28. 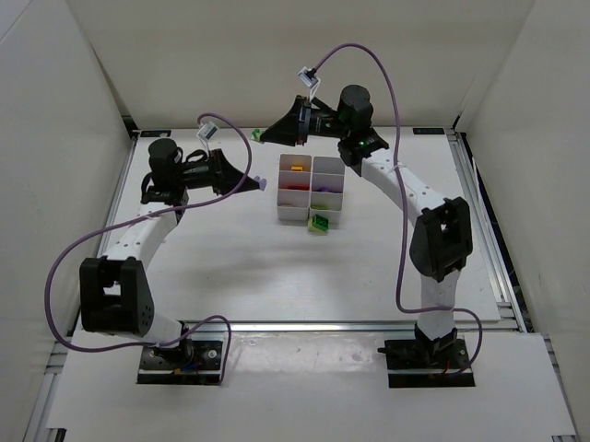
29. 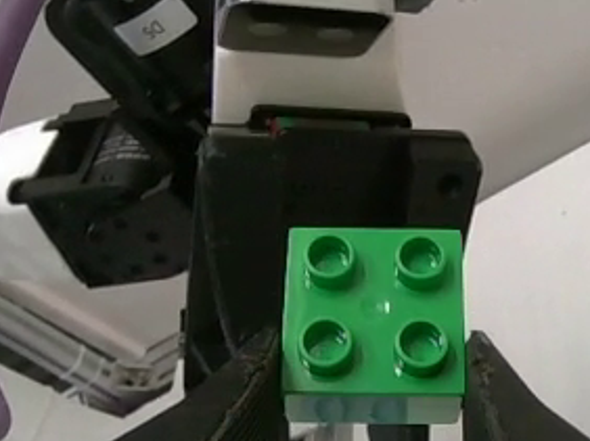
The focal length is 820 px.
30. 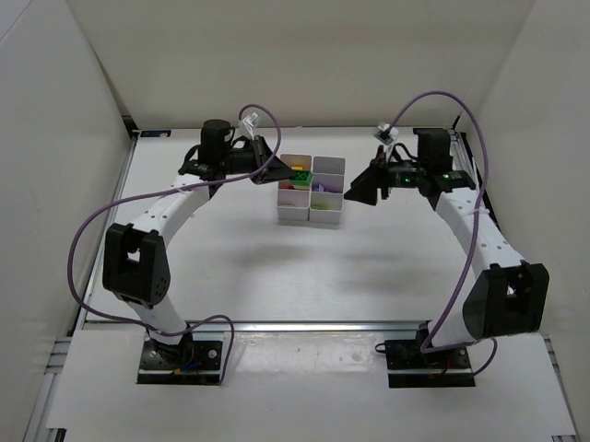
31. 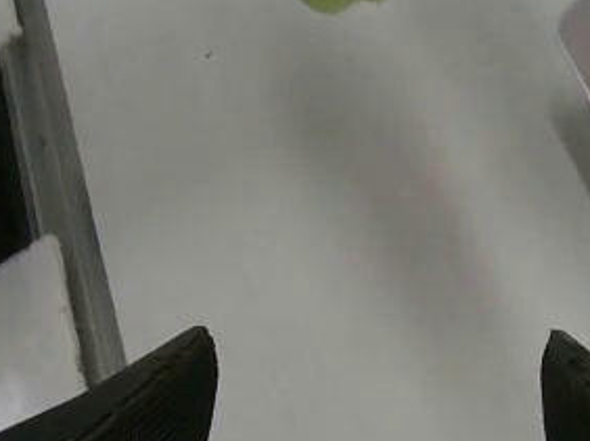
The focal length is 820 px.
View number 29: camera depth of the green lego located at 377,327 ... 13.7 cm
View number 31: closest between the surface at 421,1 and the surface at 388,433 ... the surface at 388,433
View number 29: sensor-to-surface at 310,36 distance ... 22.0 cm
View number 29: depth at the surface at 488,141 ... 77.1 cm
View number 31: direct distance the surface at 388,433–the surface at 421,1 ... 26.0 cm
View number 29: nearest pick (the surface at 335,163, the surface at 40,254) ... the surface at 335,163
